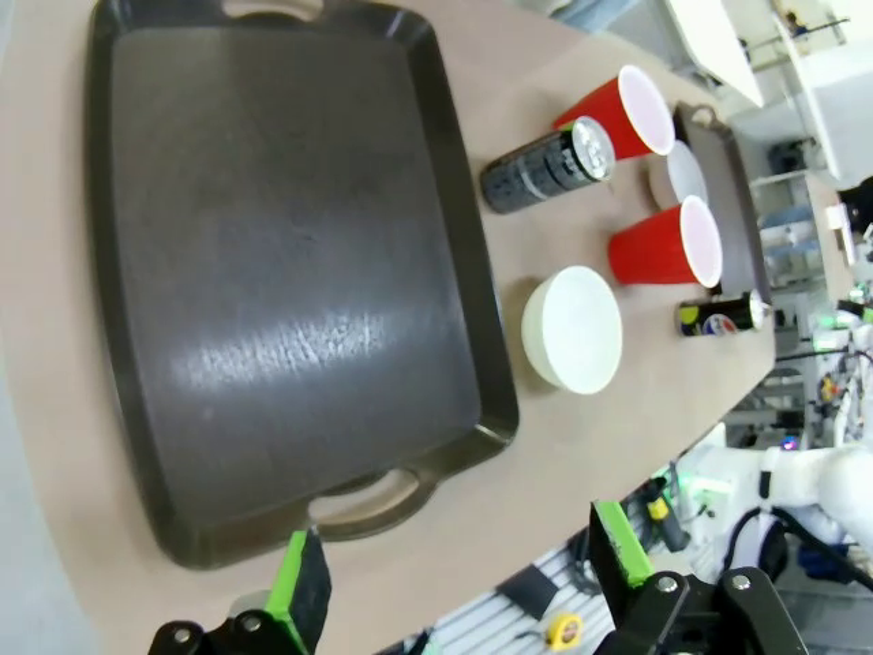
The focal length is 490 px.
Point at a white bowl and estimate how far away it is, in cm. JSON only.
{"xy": [570, 324], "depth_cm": 42.6}
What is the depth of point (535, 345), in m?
0.412
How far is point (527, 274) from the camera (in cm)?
43.9
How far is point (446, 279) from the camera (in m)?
0.396
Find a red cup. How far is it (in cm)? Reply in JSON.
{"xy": [671, 249], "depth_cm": 42.7}
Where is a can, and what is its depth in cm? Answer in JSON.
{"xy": [574, 157], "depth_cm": 34.4}
